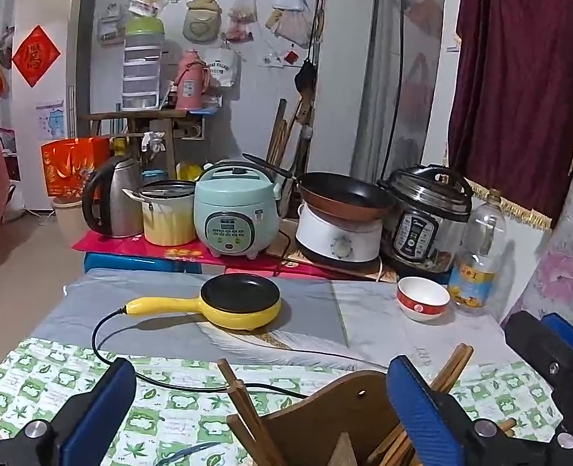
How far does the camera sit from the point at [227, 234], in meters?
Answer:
The depth of the point at [227, 234] is 0.744 m.
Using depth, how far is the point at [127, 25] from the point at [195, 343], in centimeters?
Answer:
The distance separating the point at [127, 25] and the point at [195, 343] is roughly 194.0 cm.
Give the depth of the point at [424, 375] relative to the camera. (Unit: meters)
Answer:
The camera is separated from the point at [424, 375] by 0.455 m.
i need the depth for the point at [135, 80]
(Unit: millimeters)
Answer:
The point at [135, 80] appears at a camera distance of 1656 mm.
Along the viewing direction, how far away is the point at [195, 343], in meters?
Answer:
In this image, the depth of the point at [195, 343] is roughly 0.506 m.
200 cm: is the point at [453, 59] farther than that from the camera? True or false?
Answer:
False.
